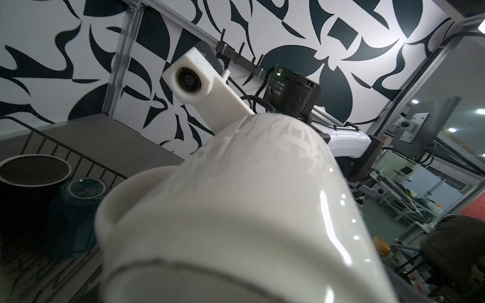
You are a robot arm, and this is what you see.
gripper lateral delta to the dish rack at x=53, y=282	Left: 31.7 centimeters
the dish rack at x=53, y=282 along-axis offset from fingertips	9.0 centimeters
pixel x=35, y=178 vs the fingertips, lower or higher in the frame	Higher
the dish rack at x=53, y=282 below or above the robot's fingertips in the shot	Below
